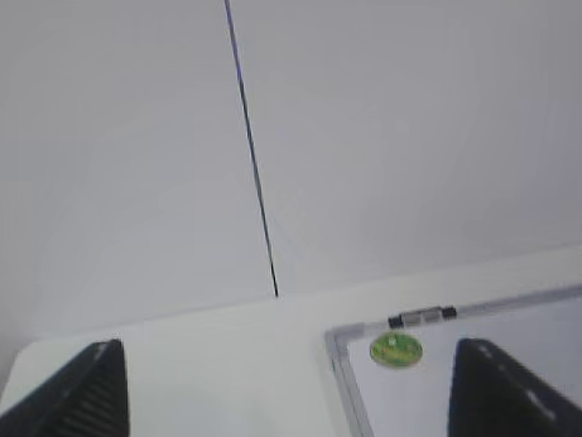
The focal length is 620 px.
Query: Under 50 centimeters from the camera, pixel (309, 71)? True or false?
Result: False
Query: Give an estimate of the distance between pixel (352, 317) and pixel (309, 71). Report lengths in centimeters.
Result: Approx. 28.2 centimeters
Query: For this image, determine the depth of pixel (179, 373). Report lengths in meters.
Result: Approx. 0.673 meters
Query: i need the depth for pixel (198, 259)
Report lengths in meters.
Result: Approx. 0.724 meters
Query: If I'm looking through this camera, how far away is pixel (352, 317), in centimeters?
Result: Approx. 71.6 centimeters
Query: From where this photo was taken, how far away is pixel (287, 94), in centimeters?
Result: Approx. 63.3 centimeters
